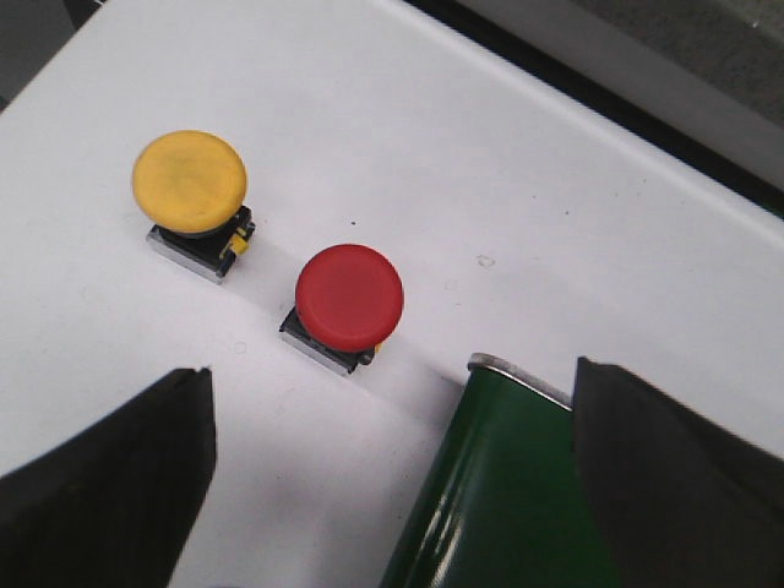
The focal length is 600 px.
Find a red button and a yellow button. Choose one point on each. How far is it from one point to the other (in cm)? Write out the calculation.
Red button: at (349, 288), depth ≈ 21.1 cm
Yellow button: at (189, 172), depth ≈ 21.0 cm
Difference in the image plane ≈ 6.9 cm
Depth difference = 21.1 − 21.0 = 0.1 cm
Straight-line distance = √(difference in the image plane² + depth difference²) = √(6.9² + 0.1²) = 6.9 cm
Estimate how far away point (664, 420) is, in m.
0.09
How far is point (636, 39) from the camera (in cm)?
29.5
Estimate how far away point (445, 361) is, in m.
0.29
